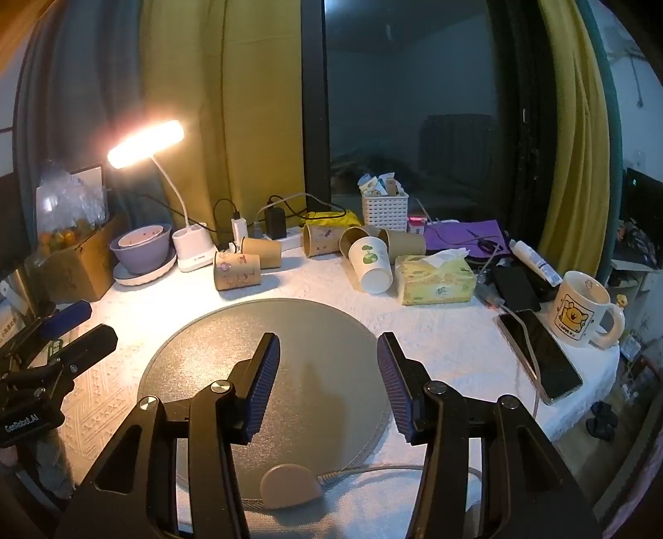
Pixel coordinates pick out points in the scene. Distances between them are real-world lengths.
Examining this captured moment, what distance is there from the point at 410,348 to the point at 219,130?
567mm

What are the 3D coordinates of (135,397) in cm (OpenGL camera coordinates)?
(-24.3, -15.9, -22.3)

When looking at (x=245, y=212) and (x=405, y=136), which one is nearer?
(x=245, y=212)

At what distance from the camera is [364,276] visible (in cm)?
39.6

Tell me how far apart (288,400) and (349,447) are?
0.082 metres

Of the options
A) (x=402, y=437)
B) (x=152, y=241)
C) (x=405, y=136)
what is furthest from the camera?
(x=405, y=136)

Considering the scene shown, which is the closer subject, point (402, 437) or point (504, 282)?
point (402, 437)

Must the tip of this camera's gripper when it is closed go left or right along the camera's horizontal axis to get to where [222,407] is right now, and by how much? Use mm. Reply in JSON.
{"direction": "left", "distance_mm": 35}

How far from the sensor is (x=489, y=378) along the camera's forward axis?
0.785 ft

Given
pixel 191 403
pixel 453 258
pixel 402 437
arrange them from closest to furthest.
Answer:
pixel 191 403
pixel 402 437
pixel 453 258

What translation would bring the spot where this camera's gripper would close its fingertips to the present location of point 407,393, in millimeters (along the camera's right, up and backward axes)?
(25, -4, 54)

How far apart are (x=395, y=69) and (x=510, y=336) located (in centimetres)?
73.8

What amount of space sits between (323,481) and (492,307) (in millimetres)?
351

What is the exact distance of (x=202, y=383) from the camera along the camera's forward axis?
259 mm

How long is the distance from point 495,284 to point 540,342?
0.143m

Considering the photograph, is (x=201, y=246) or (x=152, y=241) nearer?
(x=152, y=241)

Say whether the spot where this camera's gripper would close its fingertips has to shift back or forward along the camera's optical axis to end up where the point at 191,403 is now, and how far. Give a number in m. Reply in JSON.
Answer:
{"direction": "back", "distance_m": 0.064}

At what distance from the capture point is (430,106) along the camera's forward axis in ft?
2.107

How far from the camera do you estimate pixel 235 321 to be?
14.36 inches

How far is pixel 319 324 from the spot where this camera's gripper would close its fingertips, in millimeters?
228

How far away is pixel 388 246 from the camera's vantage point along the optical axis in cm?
45.4

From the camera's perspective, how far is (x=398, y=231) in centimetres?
47.5

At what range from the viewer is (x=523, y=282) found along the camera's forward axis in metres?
0.354

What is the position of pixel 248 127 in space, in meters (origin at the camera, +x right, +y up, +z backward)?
(-0.173, 0.313, -0.473)

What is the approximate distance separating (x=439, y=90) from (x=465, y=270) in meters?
0.666

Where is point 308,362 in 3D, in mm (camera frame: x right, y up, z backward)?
(-24, -109, -292)

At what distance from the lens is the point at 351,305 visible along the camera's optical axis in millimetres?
394
